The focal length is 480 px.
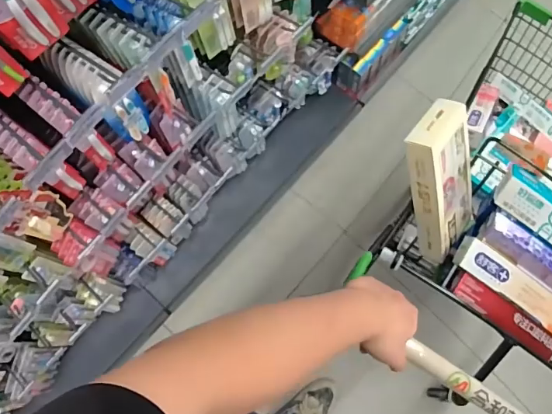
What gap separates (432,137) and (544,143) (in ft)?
1.962

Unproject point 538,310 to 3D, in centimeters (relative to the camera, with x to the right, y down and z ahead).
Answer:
(38.9, 13.1, 61.0)

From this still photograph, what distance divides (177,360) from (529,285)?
524 millimetres

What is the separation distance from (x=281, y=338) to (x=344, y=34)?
102.1cm

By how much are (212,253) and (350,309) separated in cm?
94.3

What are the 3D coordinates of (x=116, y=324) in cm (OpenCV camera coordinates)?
(-41.7, 31.0, 118.5)

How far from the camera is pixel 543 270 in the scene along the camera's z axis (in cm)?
63.2

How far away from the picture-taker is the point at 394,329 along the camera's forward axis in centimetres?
50.7

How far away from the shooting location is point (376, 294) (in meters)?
0.521

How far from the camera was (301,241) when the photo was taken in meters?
1.415

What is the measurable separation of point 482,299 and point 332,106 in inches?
36.46

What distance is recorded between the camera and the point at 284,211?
1.459 m

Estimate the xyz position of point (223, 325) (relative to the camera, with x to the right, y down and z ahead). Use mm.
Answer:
(-39, 91, 358)

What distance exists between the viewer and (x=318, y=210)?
1.465m

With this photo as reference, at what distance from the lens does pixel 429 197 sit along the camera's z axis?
2.143ft

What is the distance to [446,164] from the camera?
2.105 feet

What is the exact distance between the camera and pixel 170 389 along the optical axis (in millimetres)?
306
